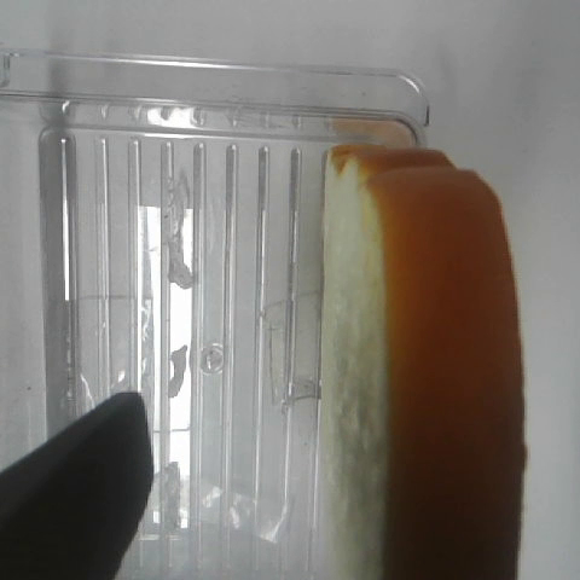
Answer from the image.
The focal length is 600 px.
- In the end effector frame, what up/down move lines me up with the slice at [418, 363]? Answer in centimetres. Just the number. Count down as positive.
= -3
